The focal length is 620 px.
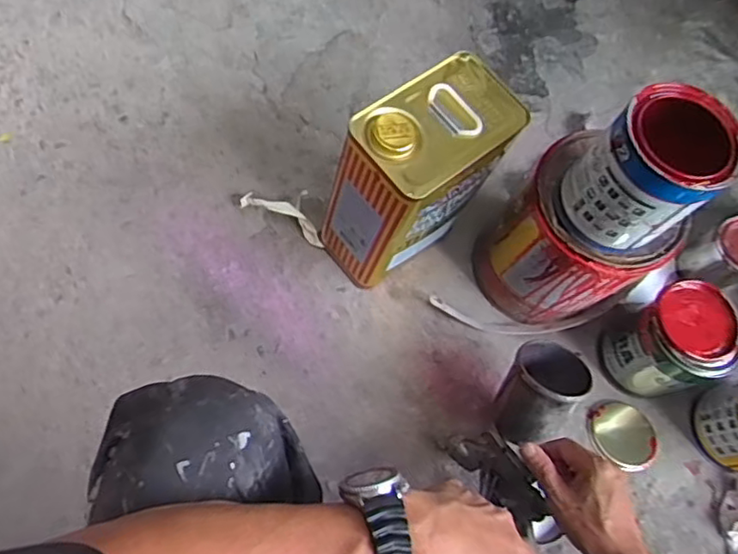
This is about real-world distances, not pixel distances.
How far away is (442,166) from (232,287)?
33.4cm

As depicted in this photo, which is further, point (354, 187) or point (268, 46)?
point (268, 46)

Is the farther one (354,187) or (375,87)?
(375,87)

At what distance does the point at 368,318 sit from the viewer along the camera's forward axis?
0.780 meters

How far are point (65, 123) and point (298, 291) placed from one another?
0.410 meters

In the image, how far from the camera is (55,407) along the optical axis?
28.77 inches

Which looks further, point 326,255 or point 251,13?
point 251,13

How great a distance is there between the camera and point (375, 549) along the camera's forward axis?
1.189ft

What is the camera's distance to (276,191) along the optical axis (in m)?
0.832

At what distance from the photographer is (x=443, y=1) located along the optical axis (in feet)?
3.133

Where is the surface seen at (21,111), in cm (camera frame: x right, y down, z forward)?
(-49.3, -23.4, 84.5)

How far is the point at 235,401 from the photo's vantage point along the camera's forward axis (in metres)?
0.418

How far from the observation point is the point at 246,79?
2.885 feet

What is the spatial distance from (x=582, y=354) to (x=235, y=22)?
67.6 centimetres

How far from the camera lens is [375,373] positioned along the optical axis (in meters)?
0.769

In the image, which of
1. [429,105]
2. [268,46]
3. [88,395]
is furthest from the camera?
[268,46]

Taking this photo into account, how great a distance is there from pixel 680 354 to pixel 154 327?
0.606 m

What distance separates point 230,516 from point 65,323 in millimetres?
508

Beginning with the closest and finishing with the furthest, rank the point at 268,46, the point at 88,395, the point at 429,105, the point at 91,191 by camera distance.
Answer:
the point at 429,105 → the point at 88,395 → the point at 91,191 → the point at 268,46

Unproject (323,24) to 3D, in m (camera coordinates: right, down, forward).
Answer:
(-0.069, -0.377, 0.927)

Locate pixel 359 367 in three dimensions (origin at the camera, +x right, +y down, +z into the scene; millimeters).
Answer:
(-13, 112, 769)

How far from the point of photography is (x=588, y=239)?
616mm

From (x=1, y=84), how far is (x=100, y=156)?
19.5 cm
